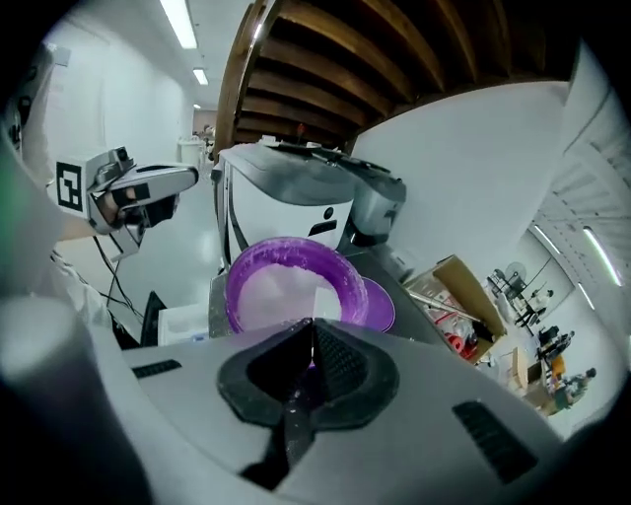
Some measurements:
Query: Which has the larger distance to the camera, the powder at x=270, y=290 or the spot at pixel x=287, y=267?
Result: spot at pixel x=287, y=267
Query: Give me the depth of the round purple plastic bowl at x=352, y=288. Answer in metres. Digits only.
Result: 0.191
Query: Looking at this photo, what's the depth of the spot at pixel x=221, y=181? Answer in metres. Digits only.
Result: 0.585
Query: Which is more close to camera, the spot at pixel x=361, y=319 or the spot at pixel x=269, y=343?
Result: spot at pixel x=269, y=343
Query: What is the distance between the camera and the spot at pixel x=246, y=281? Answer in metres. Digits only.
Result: 0.187
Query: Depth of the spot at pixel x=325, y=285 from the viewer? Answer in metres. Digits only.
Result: 0.211
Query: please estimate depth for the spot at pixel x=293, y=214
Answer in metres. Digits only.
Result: 0.467
